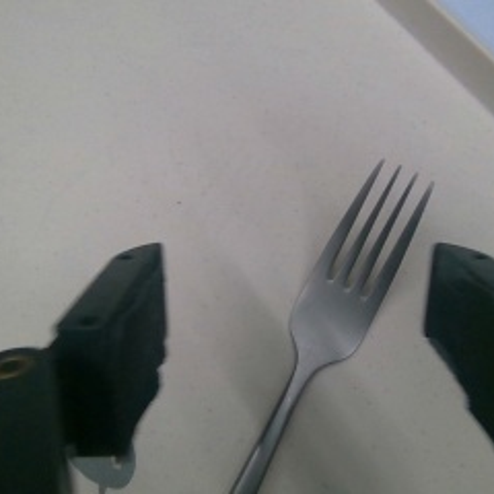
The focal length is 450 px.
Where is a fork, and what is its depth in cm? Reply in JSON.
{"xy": [340, 299], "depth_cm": 14.9}
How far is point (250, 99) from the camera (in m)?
0.175
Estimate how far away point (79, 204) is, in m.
0.162
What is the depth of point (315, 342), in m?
0.145
